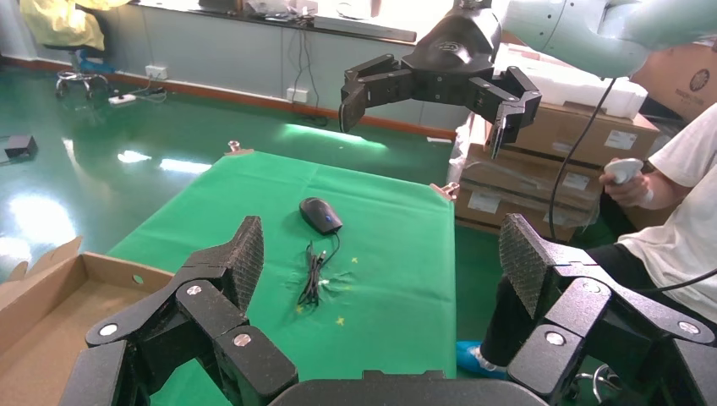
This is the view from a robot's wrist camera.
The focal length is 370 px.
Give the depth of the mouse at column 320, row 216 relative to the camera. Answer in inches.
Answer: From the lens, the mouse at column 320, row 216 is about 29.1 inches away.
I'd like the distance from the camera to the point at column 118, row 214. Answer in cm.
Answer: In this image, the depth of the point at column 118, row 214 is roughly 179.0 centimeters.
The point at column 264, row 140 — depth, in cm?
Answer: The point at column 264, row 140 sits 258.0 centimeters from the camera.
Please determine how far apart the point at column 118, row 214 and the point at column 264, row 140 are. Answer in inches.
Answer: The straight-line distance between the point at column 118, row 214 and the point at column 264, row 140 is 42.0 inches.
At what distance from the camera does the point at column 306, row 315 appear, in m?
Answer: The point at column 306, row 315 lies at roughly 0.557 meters from the camera.
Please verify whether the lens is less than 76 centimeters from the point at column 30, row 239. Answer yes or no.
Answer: No
